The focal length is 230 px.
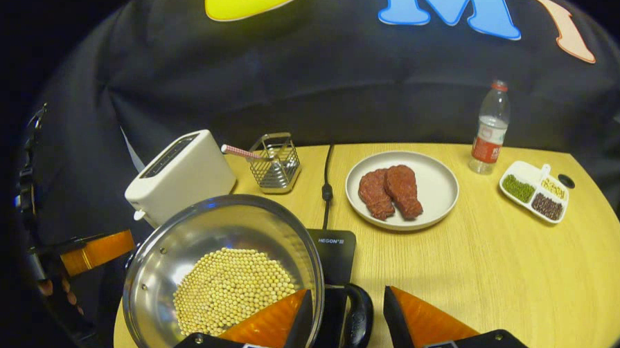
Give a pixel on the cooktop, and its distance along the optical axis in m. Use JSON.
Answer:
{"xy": [332, 252], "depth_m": 0.248}

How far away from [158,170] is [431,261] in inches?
18.40

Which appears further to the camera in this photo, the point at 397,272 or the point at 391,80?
the point at 391,80

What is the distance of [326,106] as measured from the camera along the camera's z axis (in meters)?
0.526

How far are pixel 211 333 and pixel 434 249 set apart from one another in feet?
1.061

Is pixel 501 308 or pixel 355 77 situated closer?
pixel 501 308

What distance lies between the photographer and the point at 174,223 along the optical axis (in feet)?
0.791

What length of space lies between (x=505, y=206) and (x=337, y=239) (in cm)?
32.8

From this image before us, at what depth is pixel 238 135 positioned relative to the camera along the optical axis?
573mm

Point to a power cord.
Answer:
[326, 186]

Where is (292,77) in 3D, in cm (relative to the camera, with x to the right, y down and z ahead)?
(-4.8, -26.0, 48.3)

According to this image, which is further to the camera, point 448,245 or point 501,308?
point 448,245

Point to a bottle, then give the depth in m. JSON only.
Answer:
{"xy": [490, 129], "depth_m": 0.313}

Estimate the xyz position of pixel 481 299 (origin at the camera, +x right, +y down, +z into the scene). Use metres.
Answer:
(0.221, 0.182, 0.180)

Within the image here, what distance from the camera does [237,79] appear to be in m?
0.476

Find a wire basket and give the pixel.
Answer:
(274,162)

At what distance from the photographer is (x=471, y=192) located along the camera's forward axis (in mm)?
342

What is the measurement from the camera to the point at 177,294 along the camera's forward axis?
0.653 ft

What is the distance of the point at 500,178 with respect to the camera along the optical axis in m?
0.348

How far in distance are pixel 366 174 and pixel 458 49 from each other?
1.287 feet

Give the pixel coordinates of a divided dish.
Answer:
[536, 190]

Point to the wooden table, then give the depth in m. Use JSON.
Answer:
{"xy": [508, 272], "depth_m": 0.191}

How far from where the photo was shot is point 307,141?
0.600 meters
